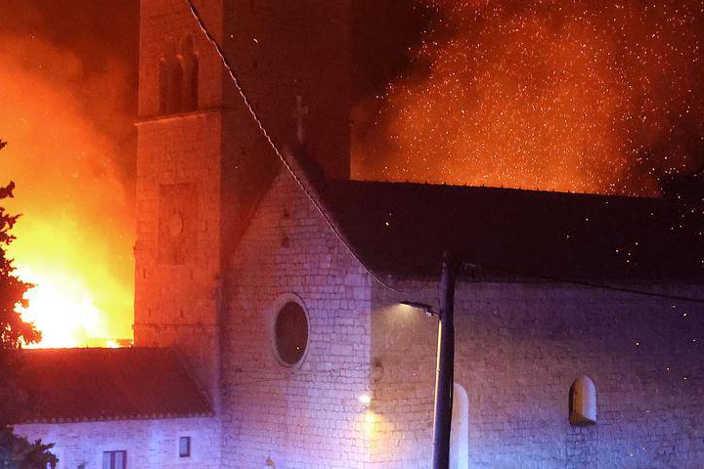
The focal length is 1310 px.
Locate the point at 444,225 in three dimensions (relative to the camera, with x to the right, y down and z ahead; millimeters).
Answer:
(2079, -209, 29289)

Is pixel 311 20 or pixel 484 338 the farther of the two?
pixel 311 20

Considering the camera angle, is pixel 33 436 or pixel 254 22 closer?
pixel 33 436

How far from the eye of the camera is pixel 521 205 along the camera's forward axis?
31709mm

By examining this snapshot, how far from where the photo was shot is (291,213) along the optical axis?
2886cm

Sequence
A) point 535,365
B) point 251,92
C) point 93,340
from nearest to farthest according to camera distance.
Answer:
point 535,365, point 251,92, point 93,340

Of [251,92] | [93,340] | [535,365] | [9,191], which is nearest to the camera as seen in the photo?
[9,191]

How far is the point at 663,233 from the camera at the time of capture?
110ft

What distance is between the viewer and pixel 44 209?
158ft

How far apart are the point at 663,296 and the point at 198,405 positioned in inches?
439

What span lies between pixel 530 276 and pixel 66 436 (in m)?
10.2

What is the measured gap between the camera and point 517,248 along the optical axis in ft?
96.4

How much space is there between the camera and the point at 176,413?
29.6 m

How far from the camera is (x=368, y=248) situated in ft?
88.4

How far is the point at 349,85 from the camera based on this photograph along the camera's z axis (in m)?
35.7

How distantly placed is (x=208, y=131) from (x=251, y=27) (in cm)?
292

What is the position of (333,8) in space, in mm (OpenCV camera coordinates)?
(-466, -6047, 35130)

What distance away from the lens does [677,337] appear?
101ft

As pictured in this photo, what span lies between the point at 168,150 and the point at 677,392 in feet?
46.9

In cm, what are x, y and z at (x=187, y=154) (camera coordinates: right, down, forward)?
(-416, -202, 3372)

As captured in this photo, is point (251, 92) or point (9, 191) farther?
point (251, 92)

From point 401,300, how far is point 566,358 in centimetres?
469

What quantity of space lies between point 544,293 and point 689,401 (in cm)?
535
